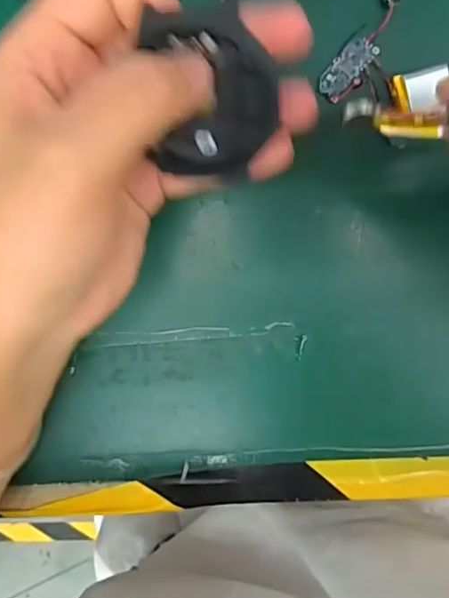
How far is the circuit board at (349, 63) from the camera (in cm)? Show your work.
Opposite edges: (374, 34), (323, 98)
Physical span ~ 3.4 cm
Apparent span = sqrt((374 - 323)**2 + (98 - 34)**2) = 82 px
Focal length ~ 530 px
Distance from the camera = focal length * physical span / apparent span = 530 * 3.4 / 82 = 22.0 cm
